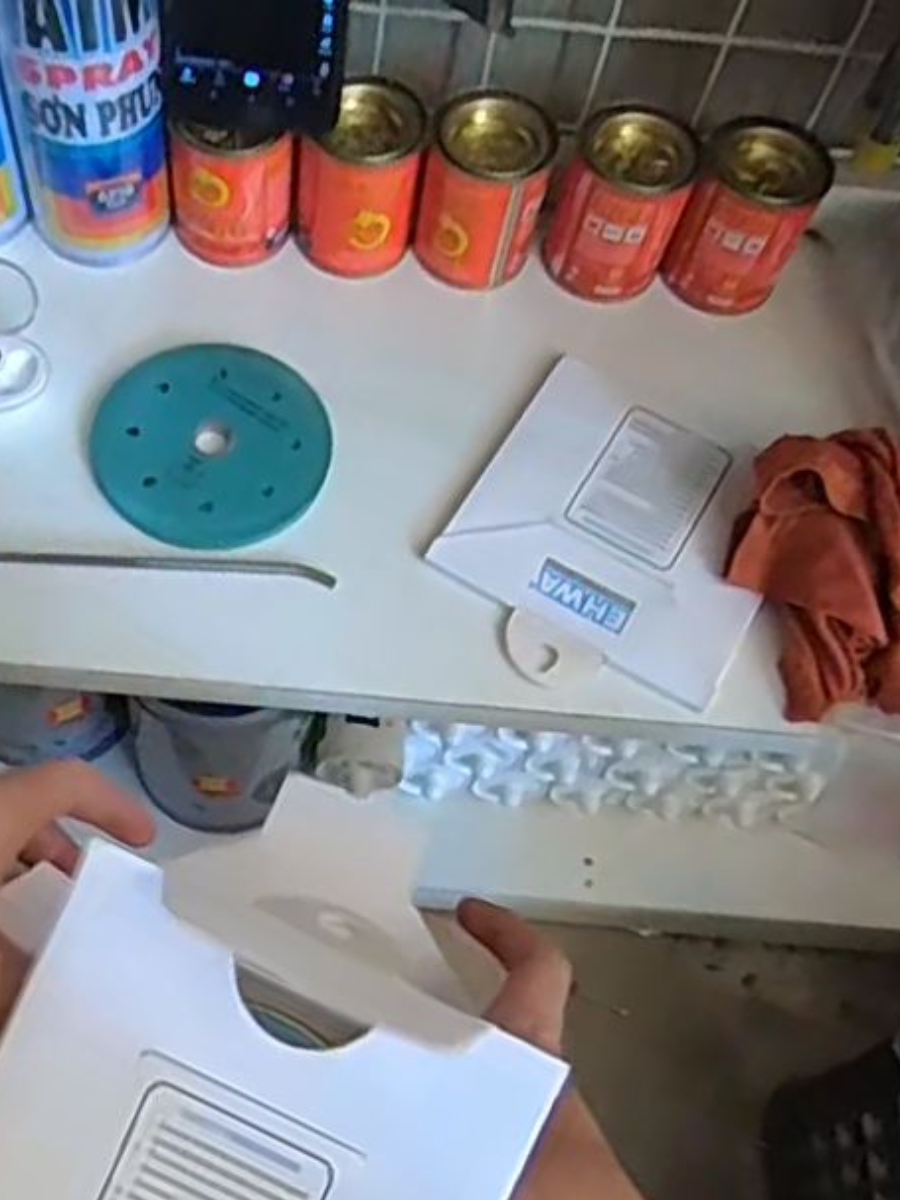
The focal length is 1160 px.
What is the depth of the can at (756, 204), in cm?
53.8
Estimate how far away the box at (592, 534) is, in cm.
49.8
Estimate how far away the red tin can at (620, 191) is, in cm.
53.6
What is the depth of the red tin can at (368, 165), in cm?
53.3
